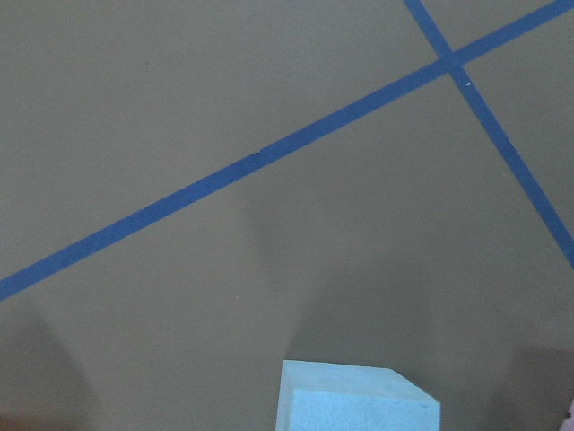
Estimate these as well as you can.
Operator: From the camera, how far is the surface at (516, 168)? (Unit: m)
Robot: 0.250
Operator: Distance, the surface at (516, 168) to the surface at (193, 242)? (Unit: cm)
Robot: 19.5
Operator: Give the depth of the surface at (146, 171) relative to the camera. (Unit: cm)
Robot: 23.5
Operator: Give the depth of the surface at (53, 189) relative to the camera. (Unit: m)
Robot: 0.230
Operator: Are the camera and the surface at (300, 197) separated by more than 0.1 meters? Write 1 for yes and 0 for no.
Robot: 1
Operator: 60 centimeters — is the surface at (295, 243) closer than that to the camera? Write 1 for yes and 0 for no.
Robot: 1
